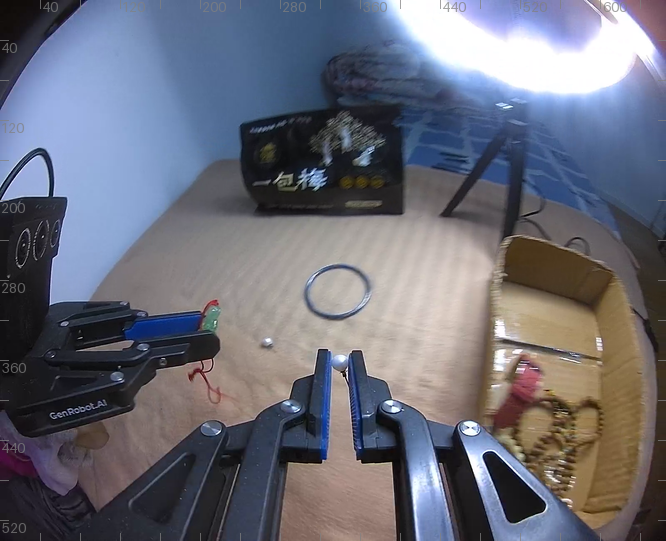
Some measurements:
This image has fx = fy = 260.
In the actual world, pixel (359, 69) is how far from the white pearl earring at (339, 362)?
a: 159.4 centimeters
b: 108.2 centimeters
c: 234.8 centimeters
b
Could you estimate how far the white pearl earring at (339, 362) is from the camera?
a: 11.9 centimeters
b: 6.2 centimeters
a
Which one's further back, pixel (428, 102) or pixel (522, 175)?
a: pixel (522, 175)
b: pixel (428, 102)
b
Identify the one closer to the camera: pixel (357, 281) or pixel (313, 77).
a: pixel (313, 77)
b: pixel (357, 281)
b
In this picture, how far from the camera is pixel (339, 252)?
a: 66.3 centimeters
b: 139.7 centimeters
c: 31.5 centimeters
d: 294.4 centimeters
c
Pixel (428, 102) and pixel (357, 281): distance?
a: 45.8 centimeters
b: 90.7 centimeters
b
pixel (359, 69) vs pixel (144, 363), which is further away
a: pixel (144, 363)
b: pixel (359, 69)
b
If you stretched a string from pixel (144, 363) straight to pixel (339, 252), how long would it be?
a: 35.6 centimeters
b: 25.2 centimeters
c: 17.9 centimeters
b
